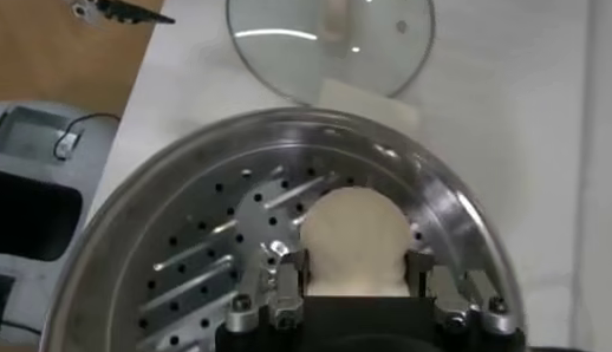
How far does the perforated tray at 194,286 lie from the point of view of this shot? 12.4in
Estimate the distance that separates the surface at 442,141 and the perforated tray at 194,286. 13.7in
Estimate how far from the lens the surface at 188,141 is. 10.5in
